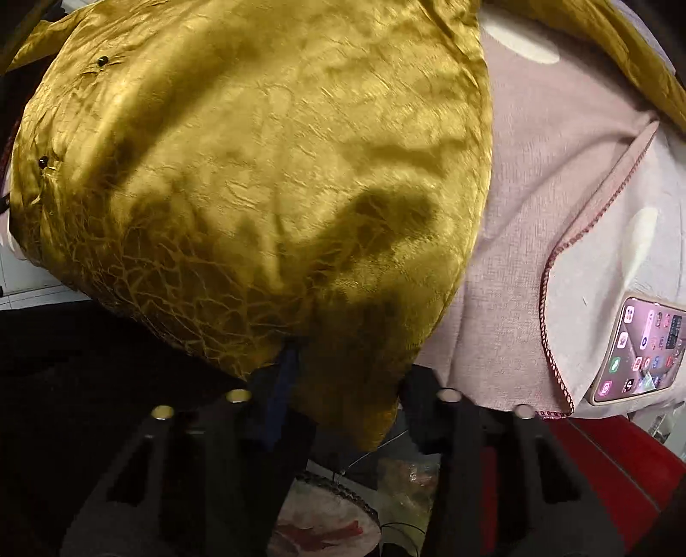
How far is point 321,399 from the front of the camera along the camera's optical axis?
0.375ft

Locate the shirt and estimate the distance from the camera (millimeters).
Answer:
(266,172), 103 millimeters

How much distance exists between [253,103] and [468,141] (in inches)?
4.05

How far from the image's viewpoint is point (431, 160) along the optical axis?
0.333 feet

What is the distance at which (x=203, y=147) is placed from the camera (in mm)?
101

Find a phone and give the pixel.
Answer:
(639, 356)

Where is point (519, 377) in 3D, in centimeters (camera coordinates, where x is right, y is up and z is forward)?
(9.7, -5.2, 11.2)

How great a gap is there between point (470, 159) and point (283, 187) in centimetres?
8.6

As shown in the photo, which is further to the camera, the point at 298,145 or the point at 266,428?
the point at 298,145

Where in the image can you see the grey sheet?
(600, 266)

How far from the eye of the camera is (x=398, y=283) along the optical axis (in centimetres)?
10.0

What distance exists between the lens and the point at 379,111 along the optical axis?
101 millimetres

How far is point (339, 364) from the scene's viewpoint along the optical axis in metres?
0.108

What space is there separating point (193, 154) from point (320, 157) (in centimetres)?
6.2

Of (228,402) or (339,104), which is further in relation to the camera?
(339,104)

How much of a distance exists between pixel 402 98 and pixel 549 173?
0.285 ft

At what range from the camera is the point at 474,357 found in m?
0.117

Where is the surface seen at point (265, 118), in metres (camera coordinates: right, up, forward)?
(-0.035, 0.075, 0.101)

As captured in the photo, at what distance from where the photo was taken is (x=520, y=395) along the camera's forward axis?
0.370 feet
